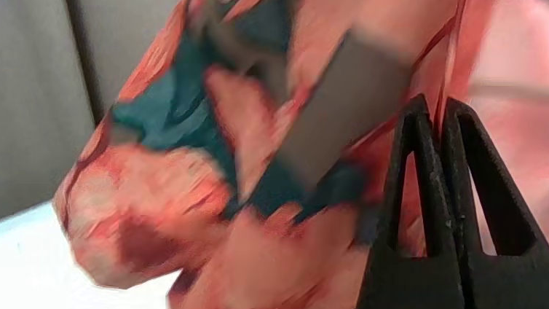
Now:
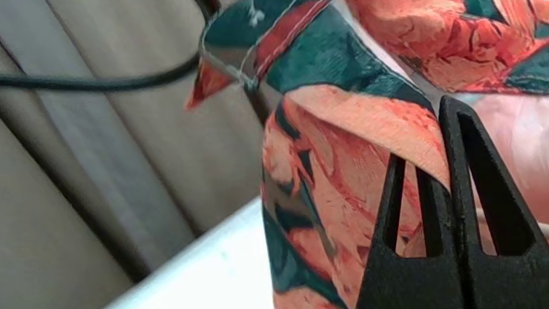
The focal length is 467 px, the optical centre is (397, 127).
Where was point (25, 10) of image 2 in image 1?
out of view
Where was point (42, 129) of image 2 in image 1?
out of view
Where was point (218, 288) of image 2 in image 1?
[4, 279]
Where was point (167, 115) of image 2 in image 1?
out of view
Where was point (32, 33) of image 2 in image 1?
out of view
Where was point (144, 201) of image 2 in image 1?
out of view
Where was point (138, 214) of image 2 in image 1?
out of view
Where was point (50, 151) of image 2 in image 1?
out of view
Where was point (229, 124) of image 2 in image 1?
[52, 107]
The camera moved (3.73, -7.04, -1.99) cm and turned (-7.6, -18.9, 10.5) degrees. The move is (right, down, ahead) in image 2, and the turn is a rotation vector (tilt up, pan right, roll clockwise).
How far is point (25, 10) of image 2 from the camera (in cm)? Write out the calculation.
Same point in image 1: out of view, so can't triangulate
Depth ≈ 79.0 cm
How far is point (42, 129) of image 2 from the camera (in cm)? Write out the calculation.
Same point in image 1: out of view, so can't triangulate
Depth ≈ 86.4 cm
